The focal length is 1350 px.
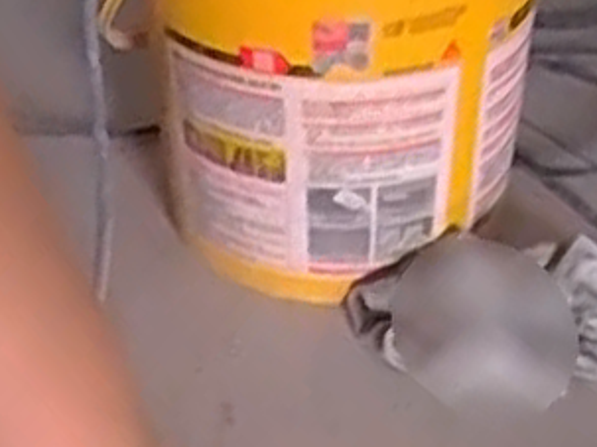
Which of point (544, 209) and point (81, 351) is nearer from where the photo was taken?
point (81, 351)

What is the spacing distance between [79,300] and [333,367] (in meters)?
0.453

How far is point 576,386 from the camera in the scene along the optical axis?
28.60 inches

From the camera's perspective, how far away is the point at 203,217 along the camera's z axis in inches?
30.82

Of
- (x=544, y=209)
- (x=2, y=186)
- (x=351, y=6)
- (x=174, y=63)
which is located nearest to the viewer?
(x=2, y=186)

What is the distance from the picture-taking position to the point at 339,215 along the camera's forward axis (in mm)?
737

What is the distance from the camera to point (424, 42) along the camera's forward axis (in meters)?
0.676

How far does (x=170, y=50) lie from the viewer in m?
0.723

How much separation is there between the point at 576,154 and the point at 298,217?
0.265 meters

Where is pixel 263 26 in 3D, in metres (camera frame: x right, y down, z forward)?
(-0.018, -0.098, 0.671)

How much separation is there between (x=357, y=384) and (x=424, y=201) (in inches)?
4.25

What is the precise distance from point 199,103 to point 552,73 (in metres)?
0.329

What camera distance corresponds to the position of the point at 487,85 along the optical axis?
719mm

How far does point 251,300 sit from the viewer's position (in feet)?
2.639

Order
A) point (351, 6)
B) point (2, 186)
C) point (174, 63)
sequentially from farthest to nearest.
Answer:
point (174, 63)
point (351, 6)
point (2, 186)

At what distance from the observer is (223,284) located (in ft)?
2.654

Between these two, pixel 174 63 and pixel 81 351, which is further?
pixel 174 63

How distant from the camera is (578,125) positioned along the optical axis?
3.034 feet

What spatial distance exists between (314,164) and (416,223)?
70 mm

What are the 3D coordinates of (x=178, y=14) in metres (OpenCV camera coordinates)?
(-0.062, -0.108, 0.698)

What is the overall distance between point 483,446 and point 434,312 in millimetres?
81

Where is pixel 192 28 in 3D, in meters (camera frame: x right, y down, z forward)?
(-0.055, -0.101, 0.695)

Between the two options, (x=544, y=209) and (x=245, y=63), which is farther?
(x=544, y=209)
